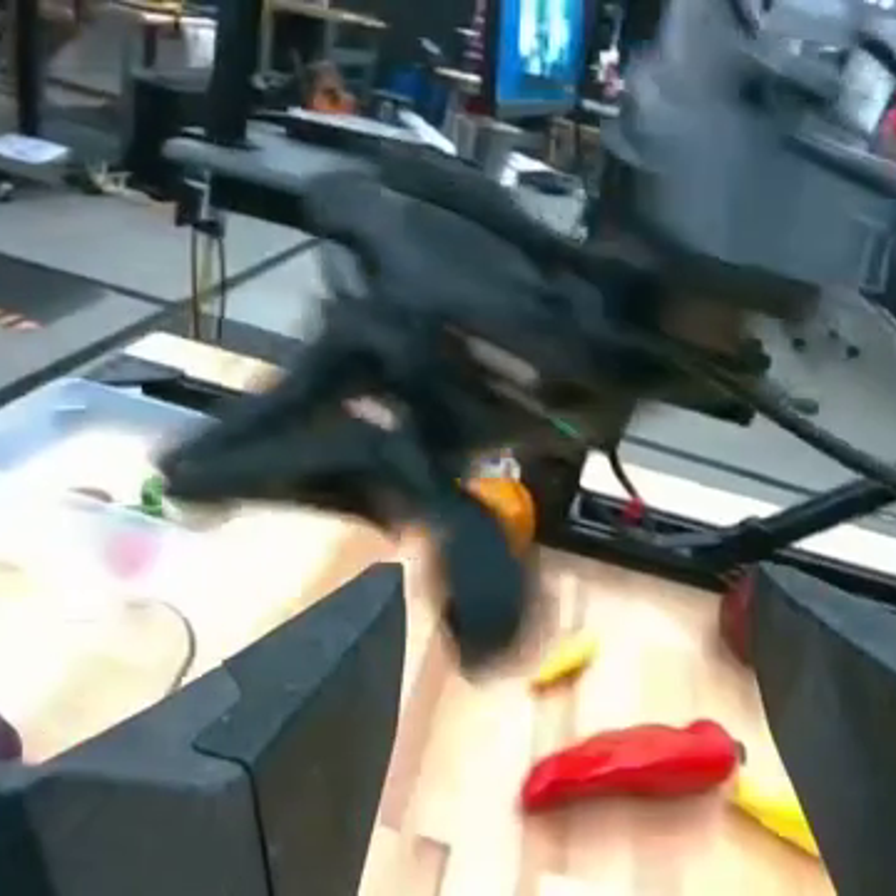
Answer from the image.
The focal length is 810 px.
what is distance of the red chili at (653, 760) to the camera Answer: Approximately 16.7 in
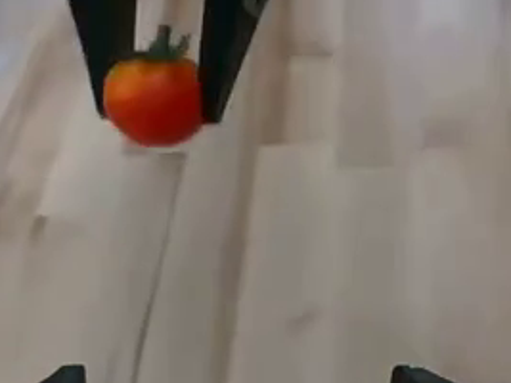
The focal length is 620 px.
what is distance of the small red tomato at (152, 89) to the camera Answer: Approximately 7.1 in
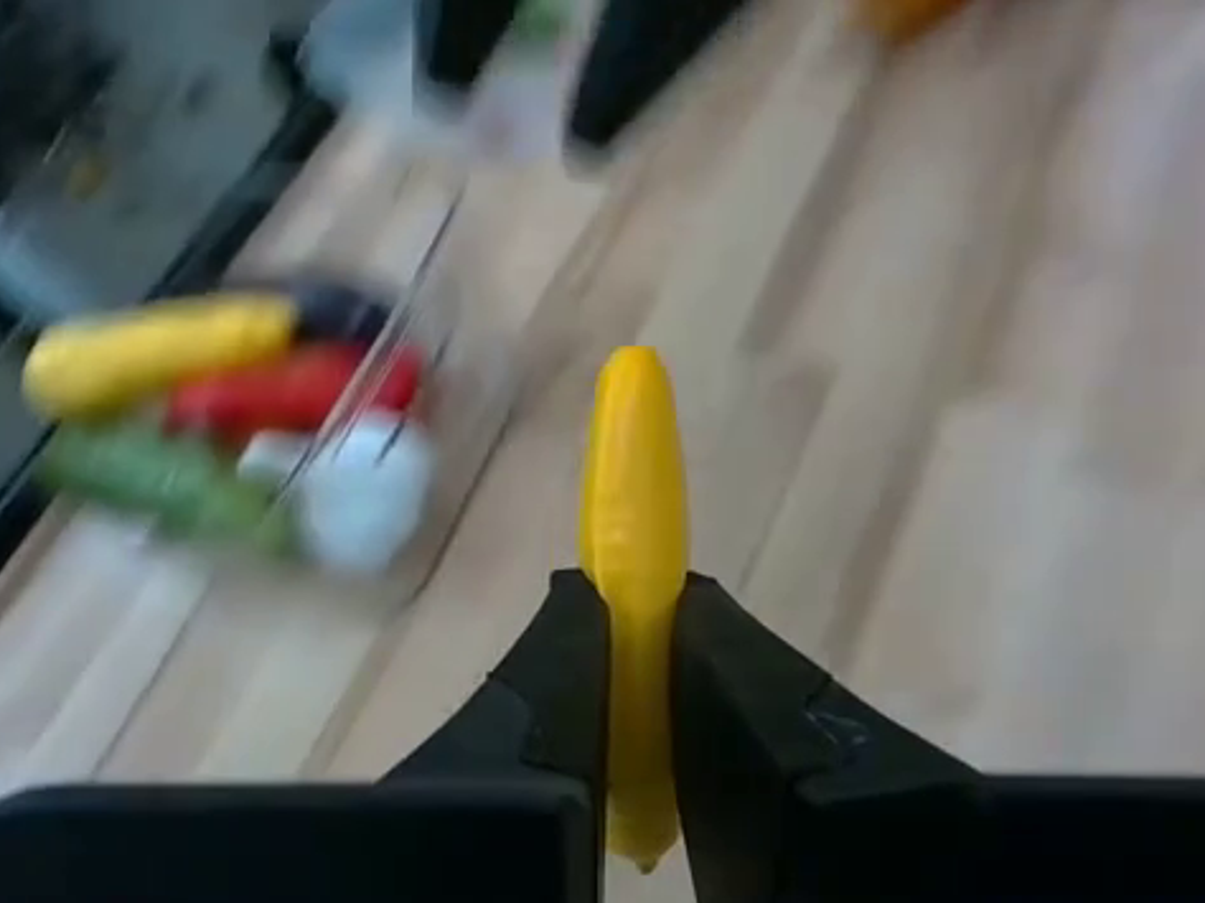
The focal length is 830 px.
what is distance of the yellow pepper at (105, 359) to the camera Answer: Approximately 14.4 in
